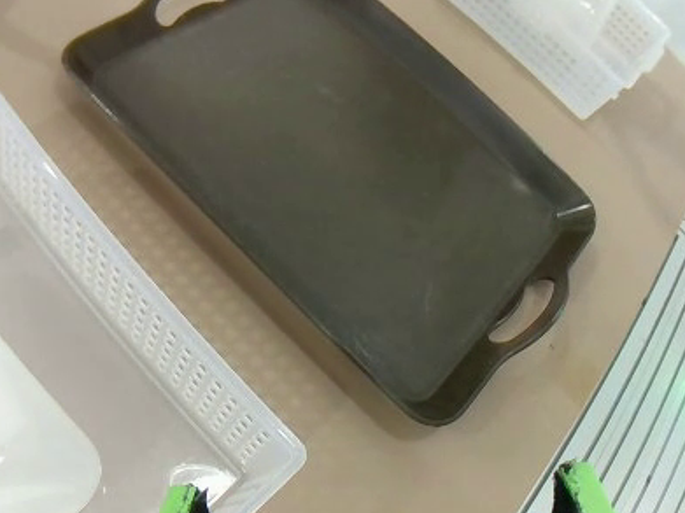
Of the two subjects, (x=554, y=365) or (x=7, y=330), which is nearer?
(x=7, y=330)

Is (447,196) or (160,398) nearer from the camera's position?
(160,398)

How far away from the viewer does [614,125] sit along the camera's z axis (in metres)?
0.659

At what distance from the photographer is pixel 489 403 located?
0.441 meters

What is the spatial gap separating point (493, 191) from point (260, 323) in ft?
0.791

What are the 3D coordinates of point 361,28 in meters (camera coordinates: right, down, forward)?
(0.017, -0.214, 0.570)

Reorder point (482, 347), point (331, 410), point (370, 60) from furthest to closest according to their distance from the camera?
point (370, 60)
point (482, 347)
point (331, 410)

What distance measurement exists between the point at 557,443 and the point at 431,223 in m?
0.196

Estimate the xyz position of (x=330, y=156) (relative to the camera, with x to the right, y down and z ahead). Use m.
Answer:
(-0.010, -0.077, 0.488)

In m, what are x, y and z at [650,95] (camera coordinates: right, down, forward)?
(0.389, -0.212, 0.728)

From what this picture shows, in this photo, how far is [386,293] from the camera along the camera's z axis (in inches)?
17.66

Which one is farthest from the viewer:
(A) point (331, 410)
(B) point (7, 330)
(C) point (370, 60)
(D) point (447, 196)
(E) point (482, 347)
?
(C) point (370, 60)

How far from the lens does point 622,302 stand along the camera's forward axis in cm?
53.9

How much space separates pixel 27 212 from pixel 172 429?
171mm

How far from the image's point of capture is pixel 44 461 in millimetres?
262

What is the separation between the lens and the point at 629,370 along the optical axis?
697 mm

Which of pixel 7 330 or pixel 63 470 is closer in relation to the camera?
pixel 63 470

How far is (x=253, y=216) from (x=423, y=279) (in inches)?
5.19

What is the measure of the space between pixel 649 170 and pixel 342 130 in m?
0.369

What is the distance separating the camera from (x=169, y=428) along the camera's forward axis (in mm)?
359

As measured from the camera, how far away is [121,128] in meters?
0.419

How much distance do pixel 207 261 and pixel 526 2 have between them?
1.375ft

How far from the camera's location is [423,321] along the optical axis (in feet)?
1.471
